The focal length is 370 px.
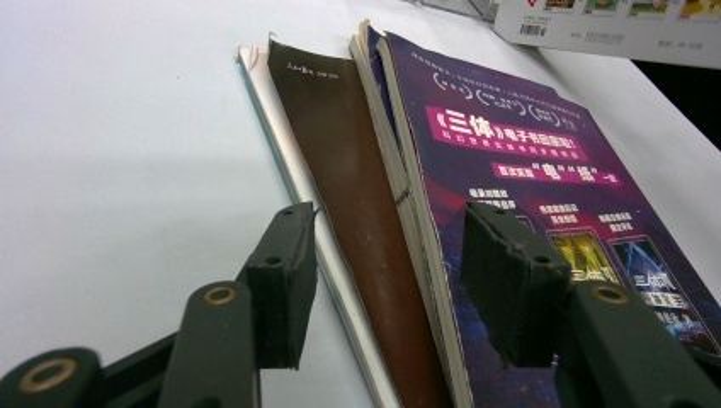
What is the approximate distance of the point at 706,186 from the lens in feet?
1.158

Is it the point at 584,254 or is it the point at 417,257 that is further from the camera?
the point at 584,254

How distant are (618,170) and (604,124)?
0.122 meters

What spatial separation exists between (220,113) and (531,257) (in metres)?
0.145

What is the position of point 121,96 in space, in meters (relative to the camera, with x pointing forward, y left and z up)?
(0.152, 0.099, 0.045)

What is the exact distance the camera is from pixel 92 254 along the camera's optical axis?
11.4 cm

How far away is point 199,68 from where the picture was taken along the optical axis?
17.9 centimetres

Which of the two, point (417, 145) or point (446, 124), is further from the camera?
point (446, 124)

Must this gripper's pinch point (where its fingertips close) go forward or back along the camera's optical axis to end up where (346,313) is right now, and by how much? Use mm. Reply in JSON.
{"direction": "forward", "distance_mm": 20}

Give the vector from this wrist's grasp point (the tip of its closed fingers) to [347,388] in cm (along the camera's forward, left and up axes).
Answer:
(0.8, 1.4, -5.4)

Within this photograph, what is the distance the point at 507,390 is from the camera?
0.405ft

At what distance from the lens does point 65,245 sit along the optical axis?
0.370 ft

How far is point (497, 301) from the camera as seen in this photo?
8.2 centimetres

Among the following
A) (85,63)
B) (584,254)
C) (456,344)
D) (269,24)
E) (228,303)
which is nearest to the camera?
(228,303)

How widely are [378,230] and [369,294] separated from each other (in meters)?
0.031

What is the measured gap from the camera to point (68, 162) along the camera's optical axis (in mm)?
127

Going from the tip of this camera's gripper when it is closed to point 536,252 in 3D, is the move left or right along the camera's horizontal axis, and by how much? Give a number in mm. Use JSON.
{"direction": "right", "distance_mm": 27}

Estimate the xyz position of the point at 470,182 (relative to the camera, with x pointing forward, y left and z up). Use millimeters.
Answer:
(175, -52, 10)

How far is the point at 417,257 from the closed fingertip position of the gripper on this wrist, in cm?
4.7

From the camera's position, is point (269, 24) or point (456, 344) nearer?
point (456, 344)

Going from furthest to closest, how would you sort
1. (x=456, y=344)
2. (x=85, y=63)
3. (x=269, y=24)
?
(x=269, y=24) > (x=85, y=63) > (x=456, y=344)

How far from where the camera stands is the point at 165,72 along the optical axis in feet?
0.553

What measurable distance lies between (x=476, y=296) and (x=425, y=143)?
0.315ft

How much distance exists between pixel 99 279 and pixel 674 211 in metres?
0.380

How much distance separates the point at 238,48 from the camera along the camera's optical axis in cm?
19.9

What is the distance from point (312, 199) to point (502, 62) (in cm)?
27.0

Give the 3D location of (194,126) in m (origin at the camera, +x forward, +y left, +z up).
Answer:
(0.158, 0.071, 0.033)
